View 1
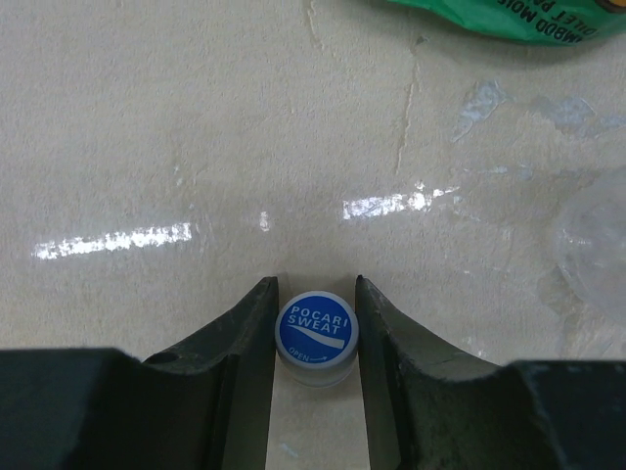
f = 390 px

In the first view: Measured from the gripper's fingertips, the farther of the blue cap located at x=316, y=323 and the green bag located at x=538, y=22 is the green bag.
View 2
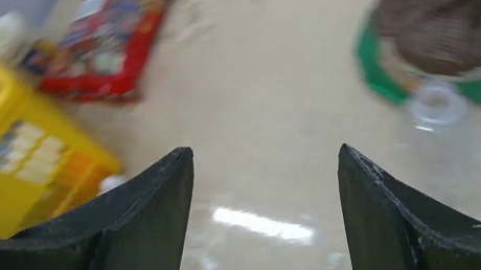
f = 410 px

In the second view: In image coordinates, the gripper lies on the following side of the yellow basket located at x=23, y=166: right.
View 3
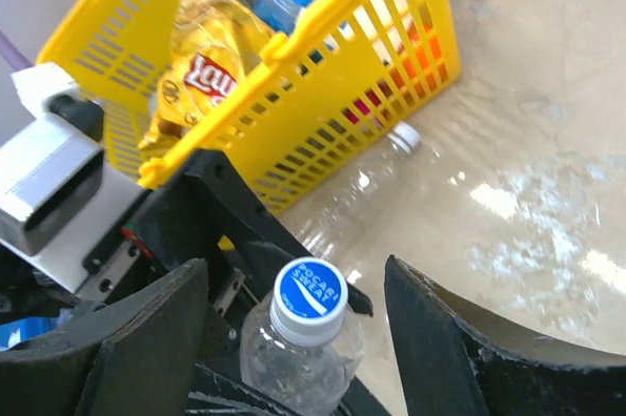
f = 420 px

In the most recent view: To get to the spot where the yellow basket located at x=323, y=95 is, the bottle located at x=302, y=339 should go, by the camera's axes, 22 millimeters right, 161 millimeters up and 213 millimeters forward.
